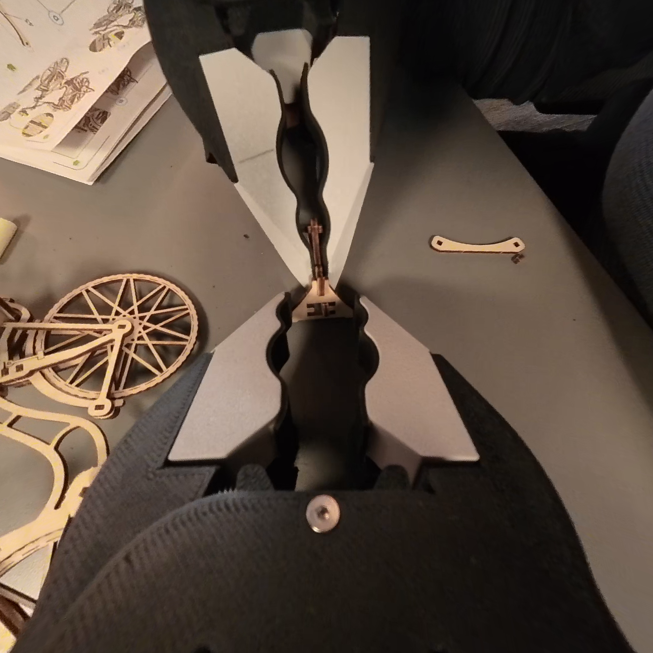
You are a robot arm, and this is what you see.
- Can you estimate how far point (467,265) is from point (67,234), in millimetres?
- ~237 mm
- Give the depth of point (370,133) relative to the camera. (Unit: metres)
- ~0.114 m
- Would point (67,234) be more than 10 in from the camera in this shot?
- no
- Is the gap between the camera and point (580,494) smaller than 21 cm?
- yes
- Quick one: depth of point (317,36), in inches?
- ~4.2 in
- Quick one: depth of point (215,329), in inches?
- ~5.8 in
